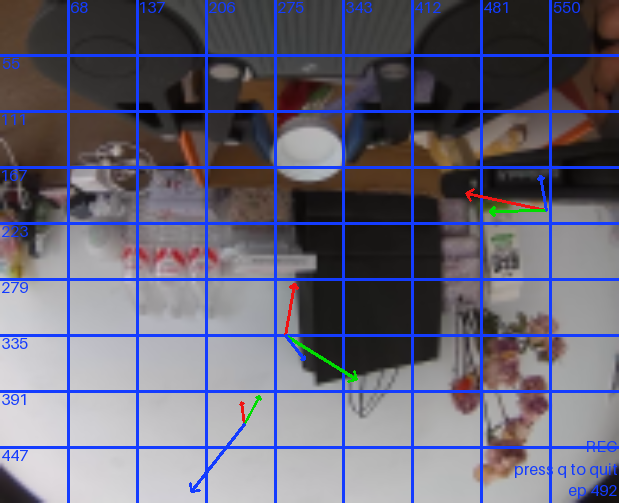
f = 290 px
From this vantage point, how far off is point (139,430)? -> Approx. 15.5 inches
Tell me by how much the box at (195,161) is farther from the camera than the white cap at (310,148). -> Approx. 3.6 inches
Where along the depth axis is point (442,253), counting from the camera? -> Approx. 20.2 inches
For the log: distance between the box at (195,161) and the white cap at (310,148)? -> Approx. 5.4 inches
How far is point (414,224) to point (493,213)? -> Approx. 7.1 inches
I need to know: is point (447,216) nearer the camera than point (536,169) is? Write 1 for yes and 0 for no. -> 0
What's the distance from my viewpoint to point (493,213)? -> Approx. 19.5 inches
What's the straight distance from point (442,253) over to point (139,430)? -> Approx. 28.0 inches
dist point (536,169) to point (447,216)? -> Approx. 19.3 inches
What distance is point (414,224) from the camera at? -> Approx. 19.6 inches
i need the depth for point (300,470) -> Approx. 17.4 inches
